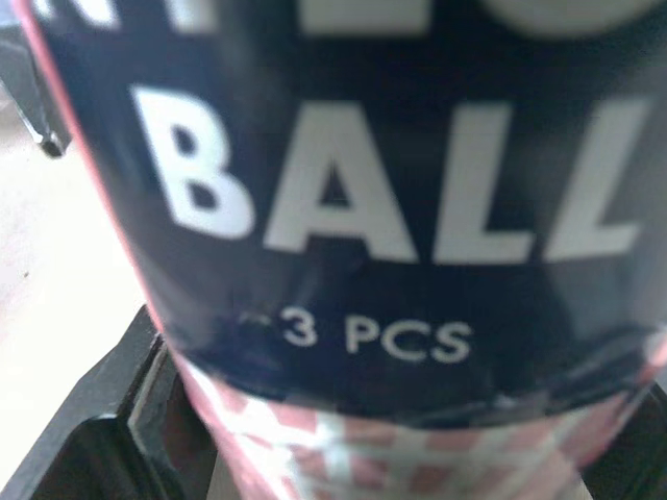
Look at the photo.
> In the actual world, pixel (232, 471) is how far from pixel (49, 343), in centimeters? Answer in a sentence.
Pixel (232, 471) and pixel (49, 343) sit about 6.7cm from each other.
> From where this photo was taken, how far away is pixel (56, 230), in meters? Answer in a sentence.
In this image, the depth of pixel (56, 230) is roughly 0.134m.
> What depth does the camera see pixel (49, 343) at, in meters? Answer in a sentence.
In camera coordinates, pixel (49, 343) has a depth of 0.101m.
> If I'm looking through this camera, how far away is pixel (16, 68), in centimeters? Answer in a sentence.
From where the picture was taken, pixel (16, 68) is about 10.1cm away.
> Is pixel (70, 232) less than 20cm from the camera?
Yes.
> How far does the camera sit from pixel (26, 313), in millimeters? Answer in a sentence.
Pixel (26, 313) lies at roughly 108mm from the camera.
